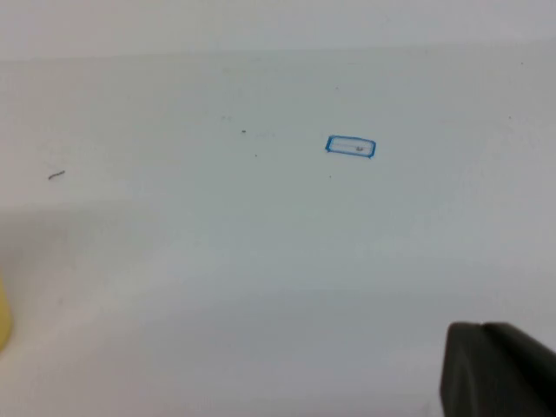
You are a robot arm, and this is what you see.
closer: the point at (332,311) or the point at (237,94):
point at (332,311)
